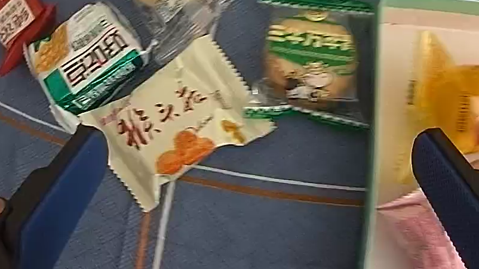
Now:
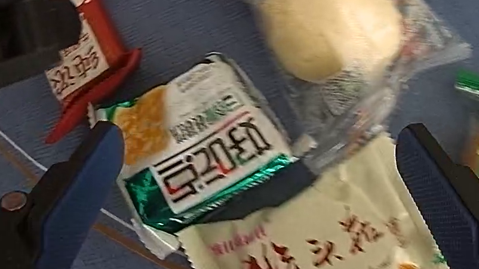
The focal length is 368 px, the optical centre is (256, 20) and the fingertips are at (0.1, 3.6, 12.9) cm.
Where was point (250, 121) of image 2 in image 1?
[116, 32]
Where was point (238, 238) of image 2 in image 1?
[114, 110]
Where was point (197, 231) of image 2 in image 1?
[92, 114]
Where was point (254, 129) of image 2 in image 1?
[118, 36]
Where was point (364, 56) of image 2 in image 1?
out of view
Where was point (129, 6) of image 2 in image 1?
out of view
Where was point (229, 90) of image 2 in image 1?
[104, 17]
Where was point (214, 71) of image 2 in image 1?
[96, 8]
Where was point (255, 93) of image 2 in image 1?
[122, 18]
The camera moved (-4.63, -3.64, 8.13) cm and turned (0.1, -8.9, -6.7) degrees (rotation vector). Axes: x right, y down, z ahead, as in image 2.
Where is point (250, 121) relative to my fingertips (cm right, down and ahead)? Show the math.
In image 1: (116, 32)
Lens distortion: small
Without the rotation = (116, 32) rotated by (-0.1, 8.9, 6.7) degrees = (178, 20)
Shift in y = 20 - 121 = -101 px
Pixels from centre = 20 - 20 = 0 px
Depth = (focal length * move down - pixels from centre * move ahead) / shift = (368 * (-3.64) - 0 * 8.13) / (-101) = (-1339.52 - 0) / (-101) = -1339.52 / (-101) = 13.3 cm
Right of the camera = (x - centre x) * depth / focal length = (250 - 256) * 13.3 / 368 = -0.2 cm
Down from the camera = (y - centre y) * depth / focal length = (121 - 20) * 13.3 / 368 = 3.7 cm
From the fingertips = (right, down, depth) - fingertips = (-0.2, 3.7, 13.3) - (0.1, 3.6, 12.9) = (-0.3, 0.1, 0.4) cm
Would the fingertips close on that exact spot? yes
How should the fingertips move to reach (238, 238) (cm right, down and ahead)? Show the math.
In image 1: (114, 110)
Lens distortion: too large to triangulate
Depth by eye ≈ 11.6 cm
Right of the camera ≈ -0.7 cm
Down from the camera ≈ 7.9 cm
From the fingertips = (right, down, depth) - fingertips = (-0.7, 7.9, 11.6) - (0.1, 3.6, 12.9) = (-0.8, 4.3, -1.3) cm
Would the fingertips close on that exact spot? no
